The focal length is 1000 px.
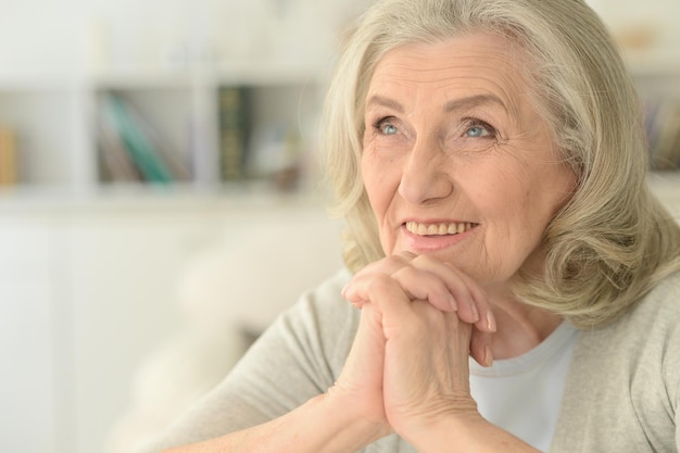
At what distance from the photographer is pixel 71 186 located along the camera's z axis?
4.23 metres

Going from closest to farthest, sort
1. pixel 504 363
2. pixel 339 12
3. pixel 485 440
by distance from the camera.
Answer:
pixel 485 440
pixel 504 363
pixel 339 12

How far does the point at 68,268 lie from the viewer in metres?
3.91

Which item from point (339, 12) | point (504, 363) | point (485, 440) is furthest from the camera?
point (339, 12)

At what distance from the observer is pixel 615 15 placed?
155 inches

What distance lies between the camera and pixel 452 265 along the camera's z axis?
1261 mm

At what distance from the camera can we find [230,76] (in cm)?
400

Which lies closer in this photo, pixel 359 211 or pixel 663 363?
pixel 663 363

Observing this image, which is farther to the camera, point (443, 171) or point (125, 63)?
point (125, 63)

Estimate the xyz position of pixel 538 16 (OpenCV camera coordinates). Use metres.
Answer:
(0.25, -0.26, 1.24)

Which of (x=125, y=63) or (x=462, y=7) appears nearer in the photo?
(x=462, y=7)

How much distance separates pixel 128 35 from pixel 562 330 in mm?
3164

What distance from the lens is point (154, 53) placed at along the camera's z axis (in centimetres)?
411

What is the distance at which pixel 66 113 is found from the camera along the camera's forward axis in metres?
4.27

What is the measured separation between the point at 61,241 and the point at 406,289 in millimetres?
2972

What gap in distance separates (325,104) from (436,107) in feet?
0.95

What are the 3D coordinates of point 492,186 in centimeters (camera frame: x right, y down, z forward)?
(19, -5, 126)

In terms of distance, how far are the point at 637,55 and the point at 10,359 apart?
2718 millimetres

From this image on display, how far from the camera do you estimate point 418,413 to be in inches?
45.7

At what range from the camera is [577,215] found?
129cm

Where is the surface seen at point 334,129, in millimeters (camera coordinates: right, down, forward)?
(-9, -143, 1473)

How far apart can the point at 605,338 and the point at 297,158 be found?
278 centimetres

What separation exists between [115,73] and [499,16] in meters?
2.97
